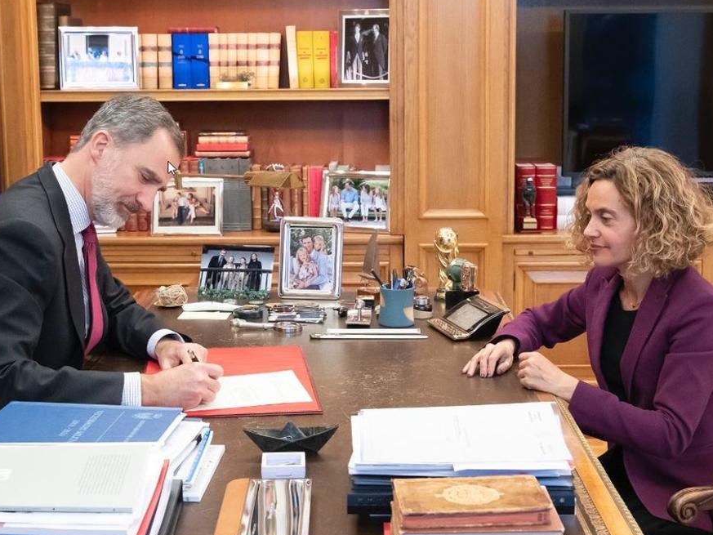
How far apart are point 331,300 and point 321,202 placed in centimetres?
165

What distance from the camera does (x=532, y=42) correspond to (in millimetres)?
4872

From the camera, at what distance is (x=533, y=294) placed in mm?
4601

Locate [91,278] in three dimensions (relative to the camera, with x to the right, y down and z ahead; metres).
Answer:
(-0.57, 0.02, 2.33)

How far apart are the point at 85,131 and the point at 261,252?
835 millimetres

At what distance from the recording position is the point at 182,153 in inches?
95.4

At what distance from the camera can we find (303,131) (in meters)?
4.90

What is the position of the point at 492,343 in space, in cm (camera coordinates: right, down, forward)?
(30, 17, 237)

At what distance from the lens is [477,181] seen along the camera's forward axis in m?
4.53

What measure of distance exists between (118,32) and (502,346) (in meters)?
2.84

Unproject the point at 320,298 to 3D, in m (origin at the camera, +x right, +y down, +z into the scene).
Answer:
(-0.10, 0.09, 2.98)

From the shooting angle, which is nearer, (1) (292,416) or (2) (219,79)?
(1) (292,416)

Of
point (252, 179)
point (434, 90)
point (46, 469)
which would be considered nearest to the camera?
point (46, 469)

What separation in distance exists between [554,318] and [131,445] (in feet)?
4.55

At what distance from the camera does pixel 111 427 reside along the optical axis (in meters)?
1.63

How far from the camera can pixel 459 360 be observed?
235cm

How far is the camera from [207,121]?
4899 millimetres

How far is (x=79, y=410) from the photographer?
1.72 meters

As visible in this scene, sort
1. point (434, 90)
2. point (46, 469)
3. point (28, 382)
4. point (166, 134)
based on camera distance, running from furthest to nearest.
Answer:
point (434, 90)
point (166, 134)
point (28, 382)
point (46, 469)

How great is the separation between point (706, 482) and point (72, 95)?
324 cm

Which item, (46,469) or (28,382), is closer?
(46,469)

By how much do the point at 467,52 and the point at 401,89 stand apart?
0.31 meters

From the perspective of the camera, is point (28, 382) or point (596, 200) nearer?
point (28, 382)
